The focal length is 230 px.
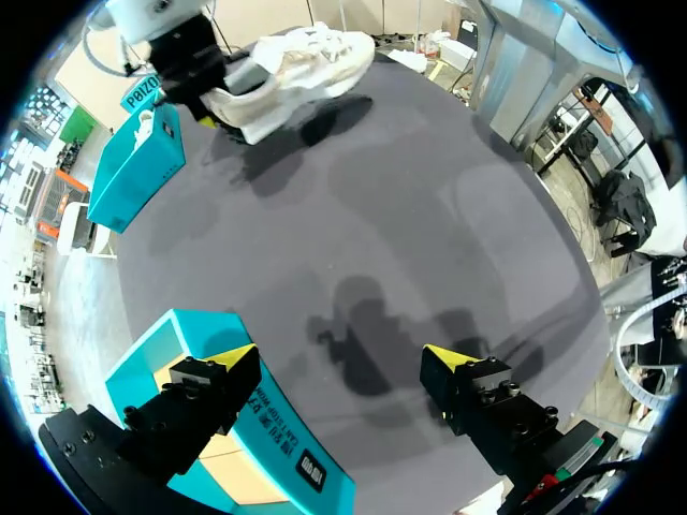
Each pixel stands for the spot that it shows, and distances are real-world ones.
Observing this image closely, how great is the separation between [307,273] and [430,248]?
18.9cm

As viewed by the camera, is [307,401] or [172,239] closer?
[307,401]

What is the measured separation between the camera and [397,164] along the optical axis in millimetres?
361

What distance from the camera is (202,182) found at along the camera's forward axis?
0.406 metres

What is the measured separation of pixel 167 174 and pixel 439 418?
0.762 m

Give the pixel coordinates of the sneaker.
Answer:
[295, 63]

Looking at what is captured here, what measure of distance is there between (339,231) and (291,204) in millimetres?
97

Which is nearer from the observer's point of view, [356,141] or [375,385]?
[375,385]

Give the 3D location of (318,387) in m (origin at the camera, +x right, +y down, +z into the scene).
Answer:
(-0.034, 0.184, 0.296)

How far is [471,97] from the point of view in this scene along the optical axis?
2.012 feet

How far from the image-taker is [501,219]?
1.047 feet

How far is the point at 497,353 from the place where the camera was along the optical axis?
0.274m

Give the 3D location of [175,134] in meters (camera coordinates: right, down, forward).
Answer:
(-0.461, -0.355, 0.428)

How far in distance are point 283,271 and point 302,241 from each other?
5.4 centimetres

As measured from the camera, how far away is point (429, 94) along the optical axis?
0.398 metres

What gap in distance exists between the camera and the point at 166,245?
15.09 inches

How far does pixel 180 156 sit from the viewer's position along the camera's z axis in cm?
41.4
